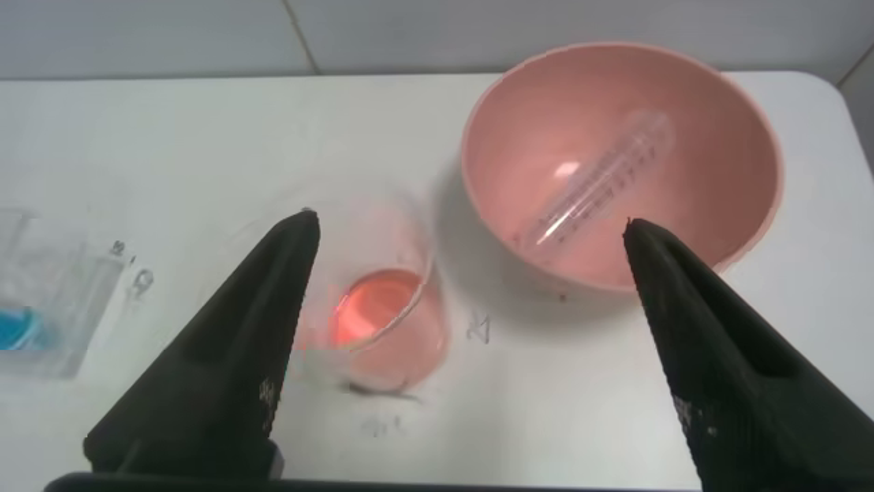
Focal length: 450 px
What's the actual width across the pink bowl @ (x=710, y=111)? 14.6 cm.
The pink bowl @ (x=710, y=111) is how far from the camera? 23.6 cm.
